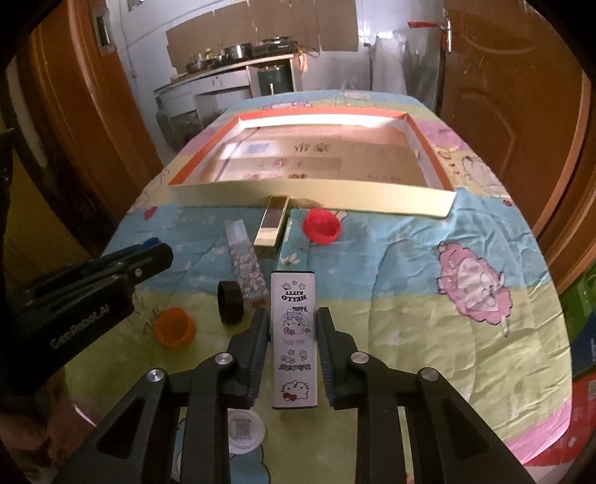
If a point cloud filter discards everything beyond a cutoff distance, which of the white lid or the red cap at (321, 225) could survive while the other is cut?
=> the white lid
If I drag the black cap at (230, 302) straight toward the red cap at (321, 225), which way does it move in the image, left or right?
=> right
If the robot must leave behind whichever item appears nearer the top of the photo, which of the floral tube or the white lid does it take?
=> the white lid
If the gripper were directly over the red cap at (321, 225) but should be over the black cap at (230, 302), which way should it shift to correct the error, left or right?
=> left
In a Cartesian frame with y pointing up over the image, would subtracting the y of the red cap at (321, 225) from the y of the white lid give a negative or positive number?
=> negative
